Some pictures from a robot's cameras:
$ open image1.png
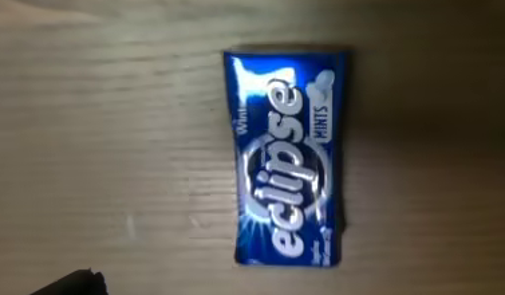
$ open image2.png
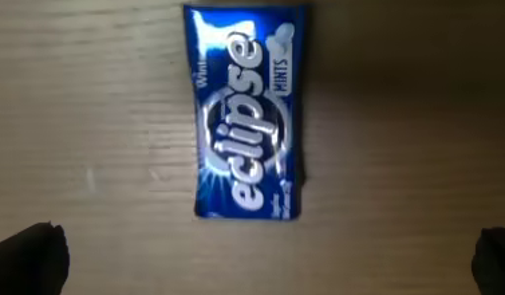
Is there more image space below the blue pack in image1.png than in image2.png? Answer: no
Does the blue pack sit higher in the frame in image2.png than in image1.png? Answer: yes
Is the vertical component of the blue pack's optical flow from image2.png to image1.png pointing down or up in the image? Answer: down
